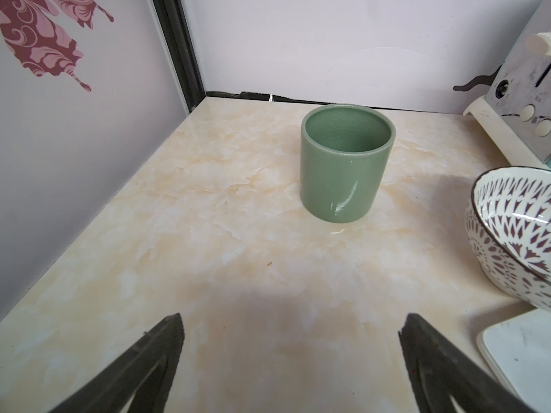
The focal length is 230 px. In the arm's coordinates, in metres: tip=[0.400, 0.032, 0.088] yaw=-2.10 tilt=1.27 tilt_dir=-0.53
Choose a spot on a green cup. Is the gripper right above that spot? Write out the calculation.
Green cup: pixel (345, 167)
Spot straight below the gripper: (289, 374)
Error right in the image ≈ 0.046 m
Error up in the image ≈ 0.114 m
Image right, in the arm's axes = (cos(yaw), sin(yaw)) = (cos(-2.10), sin(-2.10)) = (-0.505, -0.863)
Image up, in the arm's axes = (-sin(yaw), cos(yaw)) = (0.863, -0.505)
Move = error right · image right + error up · image up = 0.046 · (-0.505, -0.863) + 0.114 · (0.863, -0.505) = (0.075, -0.097) m
Goal = tip + move = (0.400, 0.032) + (0.075, -0.097) = (0.475, -0.065) m
Distance to move = √(0.075² + (-0.097)²) = 0.123 m
Lined up (within 0.02 m)? 0.123 ≥ 0.02, so no
